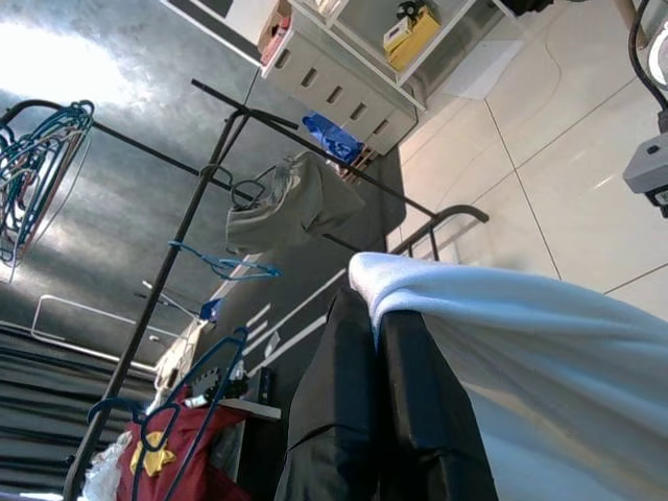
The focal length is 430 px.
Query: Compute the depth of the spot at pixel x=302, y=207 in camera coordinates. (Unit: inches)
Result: Close to 42 in.
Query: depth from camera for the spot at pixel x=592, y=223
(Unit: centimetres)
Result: The spot at pixel x=592, y=223 sits about 107 cm away.
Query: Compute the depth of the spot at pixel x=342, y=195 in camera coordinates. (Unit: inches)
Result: Depth: 44 in.
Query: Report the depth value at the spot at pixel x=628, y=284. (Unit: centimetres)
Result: Roughly 94 cm.
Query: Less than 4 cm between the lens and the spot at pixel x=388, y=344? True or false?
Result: false
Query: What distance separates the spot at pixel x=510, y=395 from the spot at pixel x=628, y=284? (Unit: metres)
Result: Around 1.03 m, point to point.
